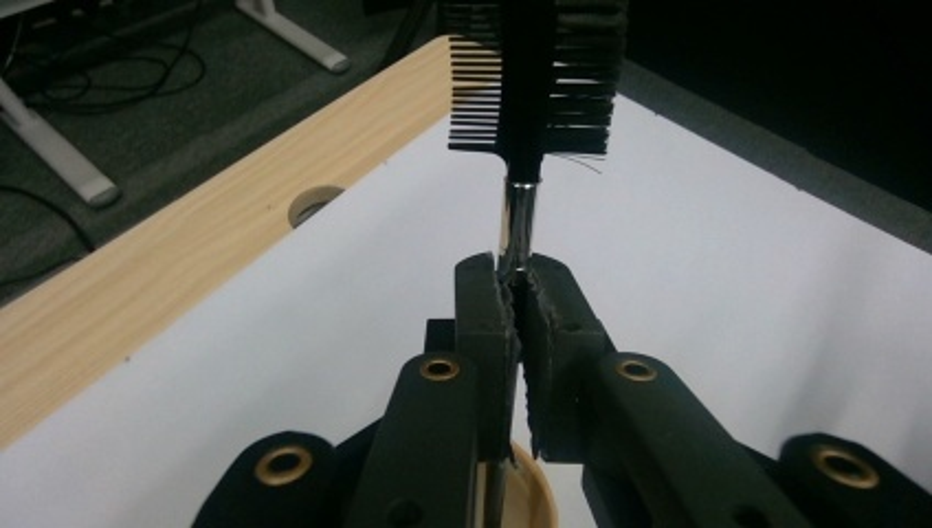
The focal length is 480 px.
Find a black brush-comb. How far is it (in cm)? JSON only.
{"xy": [539, 49], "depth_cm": 8.2}
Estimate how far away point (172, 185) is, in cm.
116.8
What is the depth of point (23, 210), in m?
1.102
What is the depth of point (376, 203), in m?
0.329
